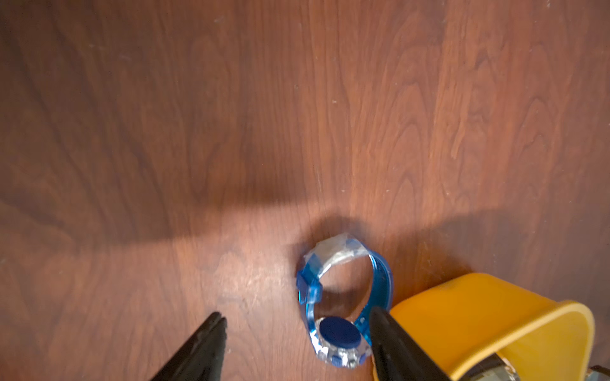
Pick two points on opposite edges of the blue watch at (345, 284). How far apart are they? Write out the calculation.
Real size: about 7.4 cm
Edges: (317, 356), (362, 244)
Size in pixels = sqrt((362 - 317)^2 + (356 - 244)^2) = 121 px
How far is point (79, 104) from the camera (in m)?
0.10
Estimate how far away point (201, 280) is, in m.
0.13
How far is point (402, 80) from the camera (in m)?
0.14
